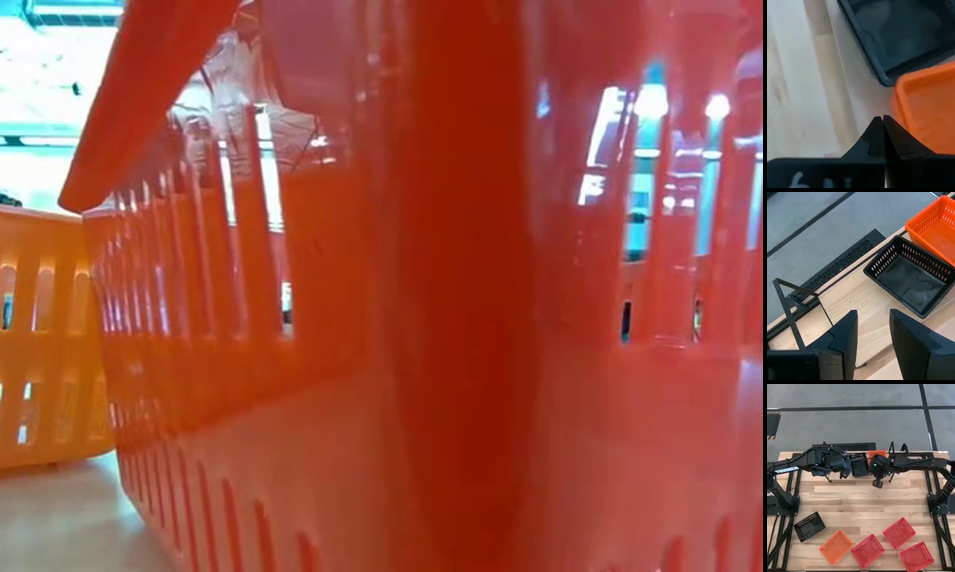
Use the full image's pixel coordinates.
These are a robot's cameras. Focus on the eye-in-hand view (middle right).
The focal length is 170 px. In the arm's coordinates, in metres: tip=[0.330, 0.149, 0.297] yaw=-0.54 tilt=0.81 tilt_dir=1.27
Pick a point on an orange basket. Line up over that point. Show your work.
Orange basket: pixel (950, 230)
Where the gripper would land: (894, 349)
Gap right in the image ≈ 0.160 m
Gap up in the image ≈ 0.266 m
Image right, in the arm's axes = (cos(yaw), sin(yaw)) = (cos(-0.54), sin(-0.54)) = (0.858, -0.514)
Image up, in the arm's axes = (-sin(yaw), cos(yaw)) = (0.514, 0.858)
Move = gap right × image right + gap up × image up = 0.160 × (0.858, -0.514) + 0.266 × (0.514, 0.858) = (0.274, 0.146) m
New position = tip + move = (0.330, 0.149) + (0.274, 0.146) = (0.604, 0.295) m
Distance to move = √(0.274² + 0.146²) = 0.310 m
Lined up already (within 0.02 m)? 0.310 ≥ 0.02, so no
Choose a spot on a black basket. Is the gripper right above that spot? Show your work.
Black basket: pixel (913, 281)
Where the gripper would land: (894, 349)
Gap right in the image ≈ 0.056 m
Gap up in the image ≈ 0.143 m
Image right, in the arm's axes = (cos(yaw), sin(yaw)) = (cos(-0.54), sin(-0.54)) = (0.858, -0.514)
Image up, in the arm's axes = (-sin(yaw), cos(yaw)) = (0.514, 0.858)
Move = gap right × image right + gap up × image up = 0.056 × (0.858, -0.514) + 0.143 × (0.514, 0.858) = (0.122, 0.094) m
New position = tip + move = (0.330, 0.149) + (0.122, 0.094) = (0.452, 0.243) m
Distance to move = √(0.122² + 0.094²) = 0.154 m
Lined up (within 0.02 m)? 0.154 ≥ 0.02, so no
